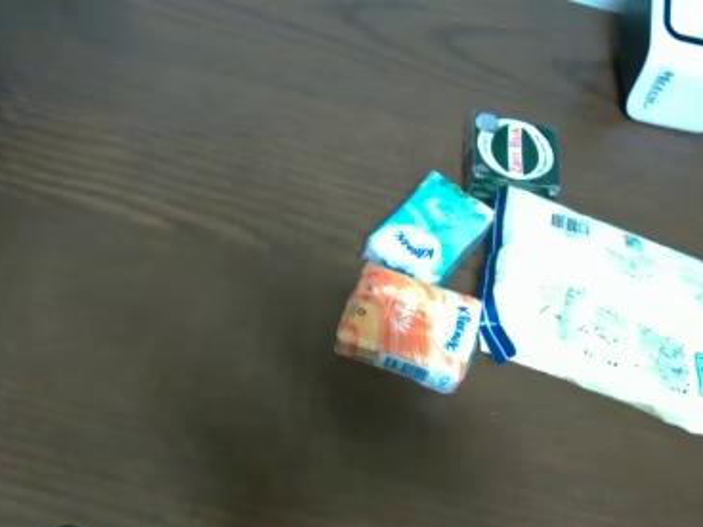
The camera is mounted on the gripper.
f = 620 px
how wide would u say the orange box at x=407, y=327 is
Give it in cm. Around 7.4 cm.
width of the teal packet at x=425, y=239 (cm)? Around 4.8 cm.
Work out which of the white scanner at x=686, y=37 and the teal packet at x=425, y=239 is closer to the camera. The teal packet.
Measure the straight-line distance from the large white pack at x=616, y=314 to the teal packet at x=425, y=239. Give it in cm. Around 12.0 cm.
